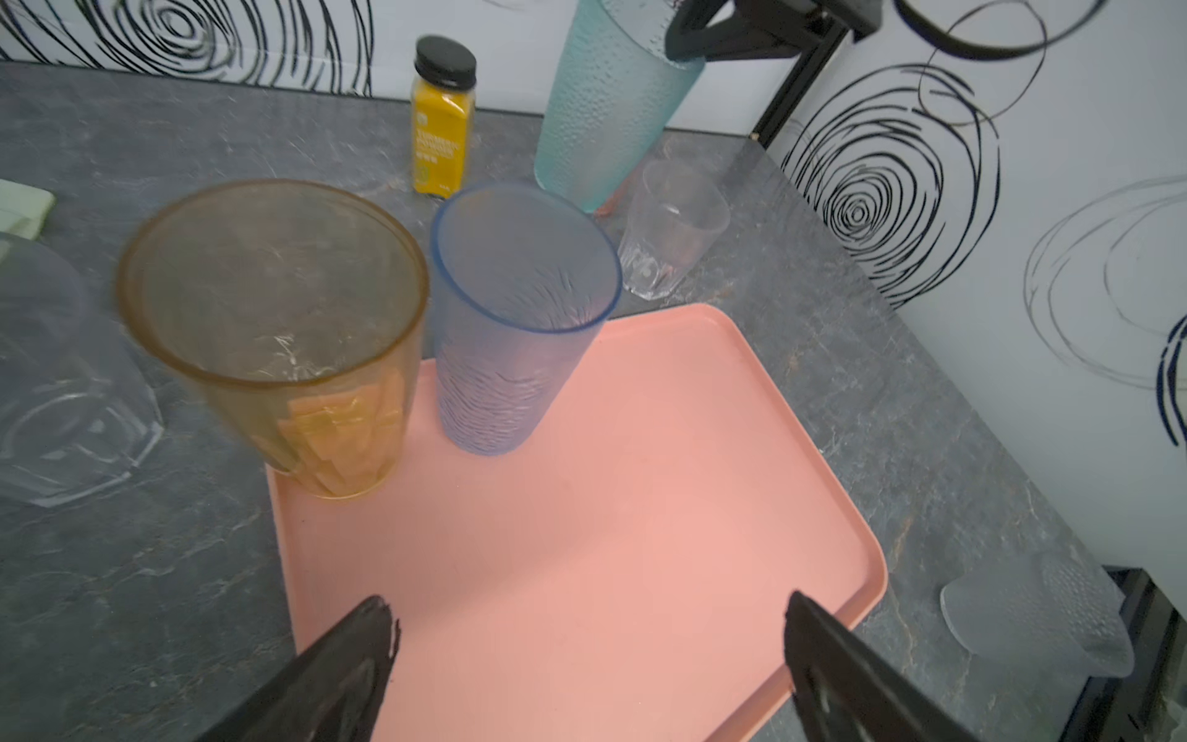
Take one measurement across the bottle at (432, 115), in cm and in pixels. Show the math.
Physical size ≈ 4.3 cm
Opposite edges: (411, 113), (470, 120)
Apparent size = √((470 - 411)² + (120 - 113)²) = 59 px
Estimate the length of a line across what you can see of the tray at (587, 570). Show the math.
Physical size ≈ 39.2 cm
Opposite edges: (291, 614), (846, 494)
Apparent size = √((846 - 291)² + (614 - 494)²) = 568 px
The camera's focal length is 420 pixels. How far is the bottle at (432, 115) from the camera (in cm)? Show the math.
Depth = focal length × physical size / apparent size = 420 × 4.3 / 59 = 30.6 cm
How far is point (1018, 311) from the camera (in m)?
0.51
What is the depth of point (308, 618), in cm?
20.1
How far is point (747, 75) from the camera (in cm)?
63.3
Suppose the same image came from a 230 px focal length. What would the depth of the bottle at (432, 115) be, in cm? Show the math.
Depth = focal length × physical size / apparent size = 230 × 4.3 / 59 = 16.8 cm
